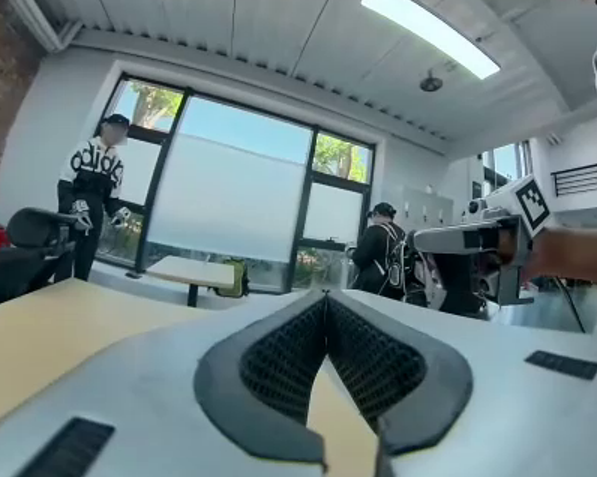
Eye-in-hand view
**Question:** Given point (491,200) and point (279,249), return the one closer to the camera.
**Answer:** point (491,200)

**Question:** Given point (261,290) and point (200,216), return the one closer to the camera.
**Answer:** point (200,216)

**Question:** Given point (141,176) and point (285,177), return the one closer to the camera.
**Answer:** point (141,176)

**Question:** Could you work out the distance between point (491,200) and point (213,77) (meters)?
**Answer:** 2.41

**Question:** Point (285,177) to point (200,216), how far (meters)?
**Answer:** 0.96

